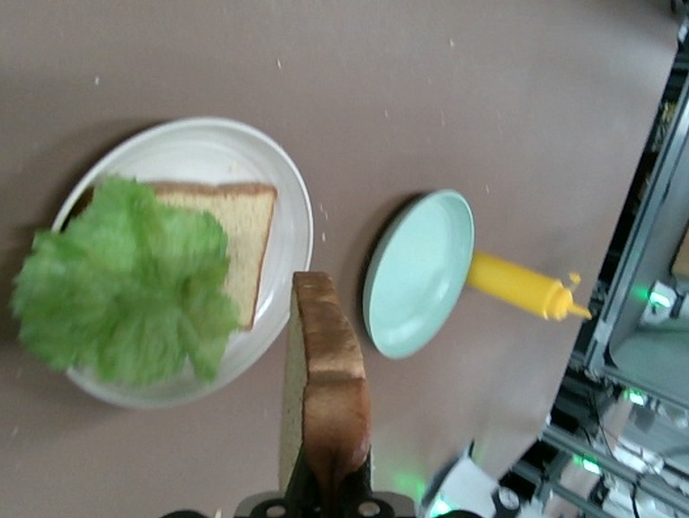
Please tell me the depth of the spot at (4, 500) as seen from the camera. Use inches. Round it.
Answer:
13
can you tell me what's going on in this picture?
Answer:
a gripper is holding a slice of bread over a table where a sandwich is being put together.
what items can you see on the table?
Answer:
two plates, bread, lettuce and a yellow squeeze bottle
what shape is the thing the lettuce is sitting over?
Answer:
it's a round plate with a slice of squarish bread on it.
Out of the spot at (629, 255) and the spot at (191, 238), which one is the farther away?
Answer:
spot at (629, 255)
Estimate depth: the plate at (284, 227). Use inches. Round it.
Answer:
16
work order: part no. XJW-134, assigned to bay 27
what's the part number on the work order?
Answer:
XJW-134
